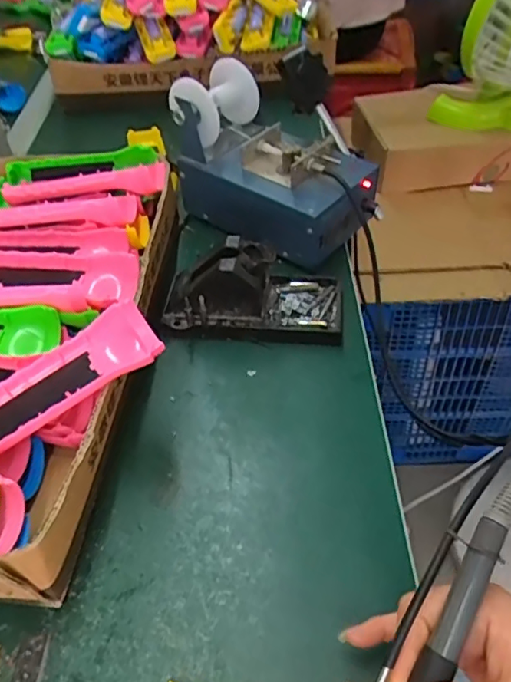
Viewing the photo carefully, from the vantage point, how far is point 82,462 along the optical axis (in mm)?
339

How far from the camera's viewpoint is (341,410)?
1.474ft

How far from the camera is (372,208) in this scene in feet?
1.826

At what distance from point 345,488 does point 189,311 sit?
0.200 m

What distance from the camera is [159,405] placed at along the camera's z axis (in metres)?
0.451

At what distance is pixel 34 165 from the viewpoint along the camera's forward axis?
568 mm

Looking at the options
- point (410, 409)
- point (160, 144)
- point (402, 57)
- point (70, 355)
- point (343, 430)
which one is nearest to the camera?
point (70, 355)

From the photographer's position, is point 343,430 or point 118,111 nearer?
point 343,430

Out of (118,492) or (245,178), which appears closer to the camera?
(118,492)

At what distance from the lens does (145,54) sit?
2.559 ft

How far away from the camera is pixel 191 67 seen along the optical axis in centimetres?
76.6

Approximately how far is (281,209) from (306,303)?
0.297ft

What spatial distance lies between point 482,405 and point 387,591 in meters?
0.826

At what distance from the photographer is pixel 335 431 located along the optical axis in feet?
1.437

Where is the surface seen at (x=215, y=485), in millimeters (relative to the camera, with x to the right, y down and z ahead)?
(-28, 103, 397)

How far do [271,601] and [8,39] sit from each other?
1050 mm

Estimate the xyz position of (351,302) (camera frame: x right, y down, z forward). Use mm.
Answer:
(90, -36, 527)

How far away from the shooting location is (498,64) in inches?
33.39

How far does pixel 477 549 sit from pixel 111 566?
230mm

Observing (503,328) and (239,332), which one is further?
(503,328)

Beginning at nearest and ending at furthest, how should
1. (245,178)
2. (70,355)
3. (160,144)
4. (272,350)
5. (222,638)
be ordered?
(222,638) < (70,355) < (272,350) < (245,178) < (160,144)

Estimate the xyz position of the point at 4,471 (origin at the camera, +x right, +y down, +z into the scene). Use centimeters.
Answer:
(-16.9, 8.8, 37.6)

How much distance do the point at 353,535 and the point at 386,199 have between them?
0.704 meters
